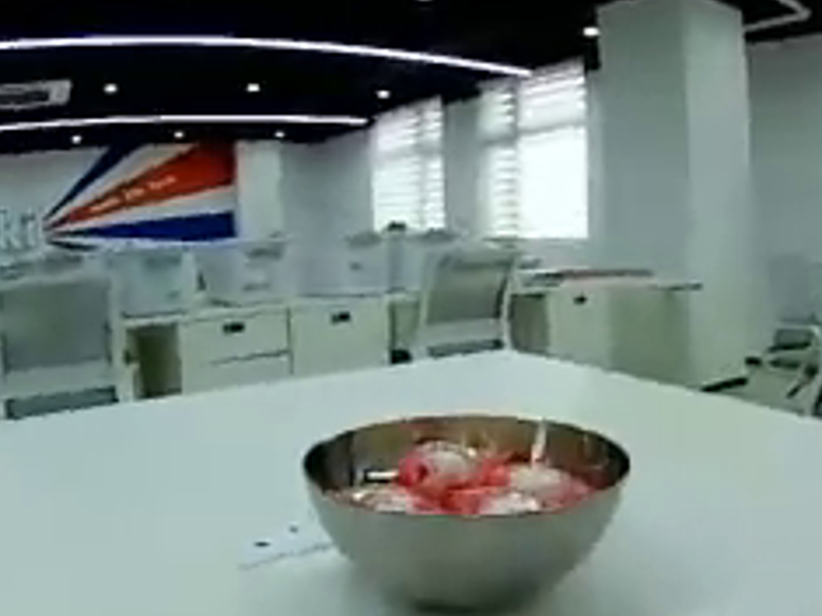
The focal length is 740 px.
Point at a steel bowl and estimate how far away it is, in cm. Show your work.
Pixel: (449, 561)
Opposite edges: (320, 514), (610, 514)
Size in the image = 610 − 320 = 290 px
Physical size ≈ 16.2 cm
Distance from the camera = focal length × physical size / size in the image = 740 × 16.2 / 290 = 41.3 cm
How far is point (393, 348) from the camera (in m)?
2.85
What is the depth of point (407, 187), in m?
6.46
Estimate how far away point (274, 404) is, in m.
1.00
